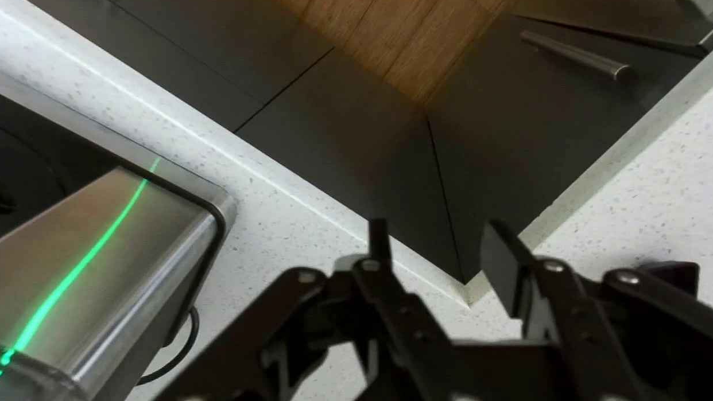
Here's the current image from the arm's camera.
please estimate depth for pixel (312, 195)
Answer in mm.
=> About 375 mm from the camera.
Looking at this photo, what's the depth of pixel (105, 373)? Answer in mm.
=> Around 210 mm.
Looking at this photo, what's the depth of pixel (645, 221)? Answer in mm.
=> The camera is 360 mm from pixel (645, 221).
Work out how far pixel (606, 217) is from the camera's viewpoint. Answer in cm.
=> That's 36.1 cm.
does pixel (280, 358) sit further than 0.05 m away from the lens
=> Yes.
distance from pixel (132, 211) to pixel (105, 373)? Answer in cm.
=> ~11.3 cm
